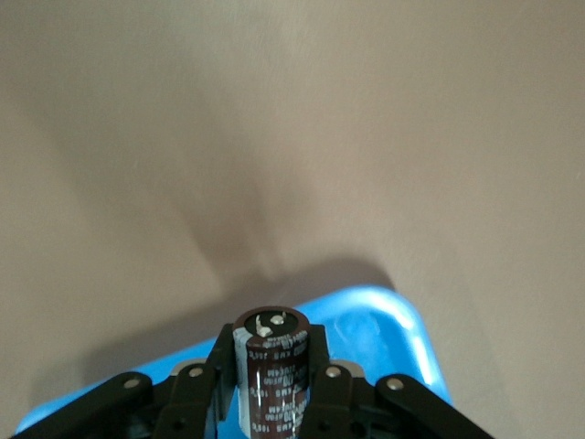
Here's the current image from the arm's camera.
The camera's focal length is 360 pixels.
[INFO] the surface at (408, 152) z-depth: 215 mm
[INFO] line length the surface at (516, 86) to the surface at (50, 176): 288 mm
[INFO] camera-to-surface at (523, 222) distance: 222 mm
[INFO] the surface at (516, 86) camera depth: 208 mm
